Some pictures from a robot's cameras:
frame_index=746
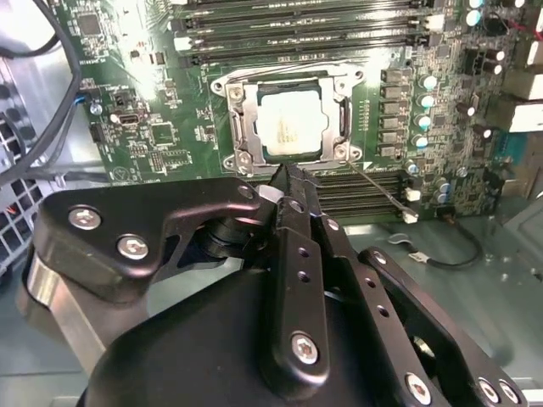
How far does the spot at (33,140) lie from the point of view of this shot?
260 mm
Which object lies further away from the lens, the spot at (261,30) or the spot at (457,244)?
the spot at (457,244)
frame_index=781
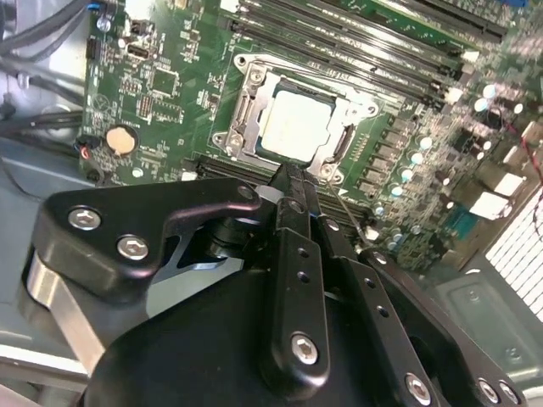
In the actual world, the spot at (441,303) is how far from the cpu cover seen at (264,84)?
196 mm
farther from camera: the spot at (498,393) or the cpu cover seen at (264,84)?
the cpu cover seen at (264,84)
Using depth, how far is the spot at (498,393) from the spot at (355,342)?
35 mm
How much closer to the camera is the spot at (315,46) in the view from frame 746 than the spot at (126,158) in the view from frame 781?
41 mm
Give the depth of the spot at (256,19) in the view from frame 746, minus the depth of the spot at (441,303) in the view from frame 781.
-34 mm
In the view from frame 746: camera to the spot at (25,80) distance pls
238 mm
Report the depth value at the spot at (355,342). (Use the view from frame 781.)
78 mm
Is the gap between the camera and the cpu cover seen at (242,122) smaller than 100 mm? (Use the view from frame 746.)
no
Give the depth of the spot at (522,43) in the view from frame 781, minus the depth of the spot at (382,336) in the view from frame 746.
138 mm
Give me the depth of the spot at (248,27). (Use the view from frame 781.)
206 mm
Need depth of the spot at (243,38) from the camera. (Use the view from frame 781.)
211 mm
